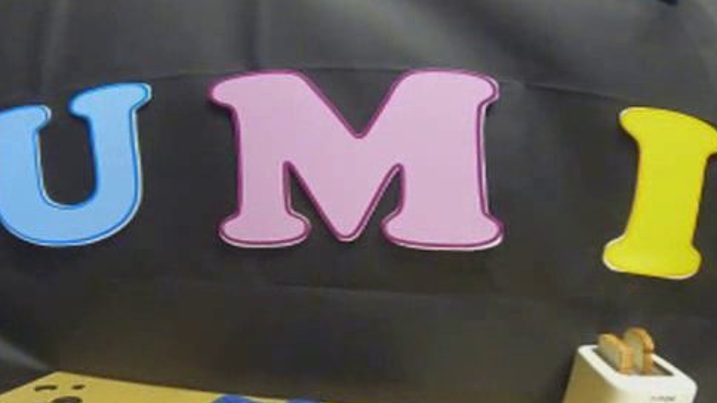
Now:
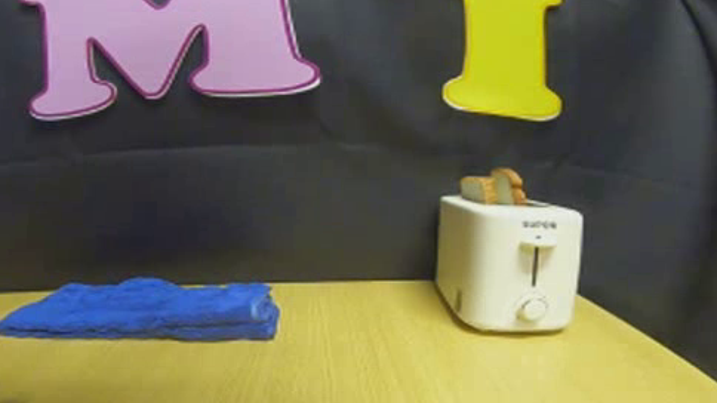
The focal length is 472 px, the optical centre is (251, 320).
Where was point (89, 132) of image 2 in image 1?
[275, 262]
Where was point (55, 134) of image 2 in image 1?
[240, 258]
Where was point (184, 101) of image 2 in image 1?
[372, 244]
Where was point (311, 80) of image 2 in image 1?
[494, 238]
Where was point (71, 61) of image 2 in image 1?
[266, 185]
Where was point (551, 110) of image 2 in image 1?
[691, 268]
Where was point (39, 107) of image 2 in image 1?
[230, 231]
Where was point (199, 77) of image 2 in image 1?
[391, 224]
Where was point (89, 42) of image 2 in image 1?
[286, 166]
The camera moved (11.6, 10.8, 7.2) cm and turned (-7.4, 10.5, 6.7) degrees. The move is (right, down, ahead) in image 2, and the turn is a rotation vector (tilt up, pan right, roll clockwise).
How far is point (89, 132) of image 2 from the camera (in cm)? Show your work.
Same point in image 1: (275, 262)
Lens distortion: too large to triangulate
Estimated depth ~ 56.9 cm
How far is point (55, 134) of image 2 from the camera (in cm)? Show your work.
Same point in image 1: (240, 258)
Lens distortion: too large to triangulate
Estimated depth ~ 56.9 cm
